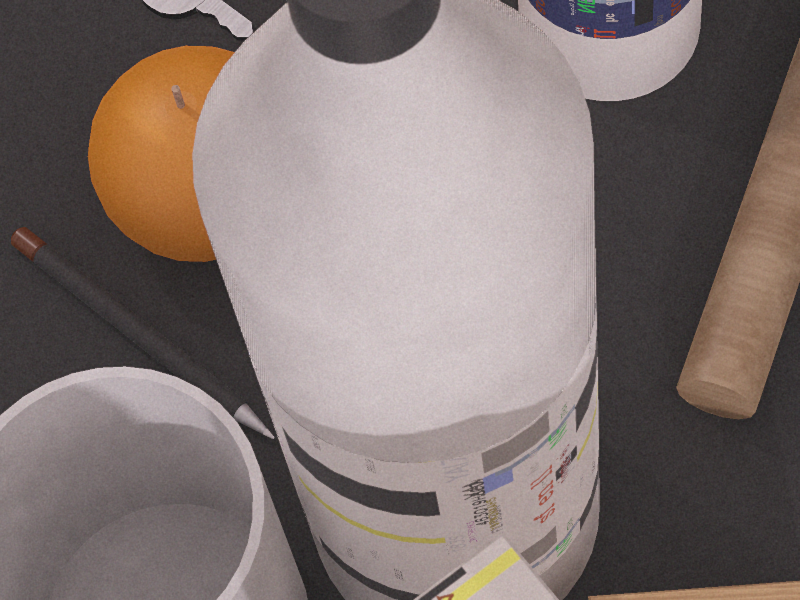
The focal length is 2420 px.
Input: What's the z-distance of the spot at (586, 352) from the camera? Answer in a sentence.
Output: Its depth is about 59 cm.
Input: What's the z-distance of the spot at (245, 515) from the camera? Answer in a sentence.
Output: Its depth is about 73 cm.
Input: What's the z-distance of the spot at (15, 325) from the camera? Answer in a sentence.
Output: Its depth is about 78 cm.
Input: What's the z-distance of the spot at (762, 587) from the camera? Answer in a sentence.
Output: Its depth is about 68 cm.
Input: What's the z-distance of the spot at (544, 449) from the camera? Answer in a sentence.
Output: Its depth is about 61 cm.
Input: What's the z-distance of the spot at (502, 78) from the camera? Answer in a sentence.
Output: Its depth is about 50 cm.
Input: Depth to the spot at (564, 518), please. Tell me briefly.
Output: 67 cm from the camera.
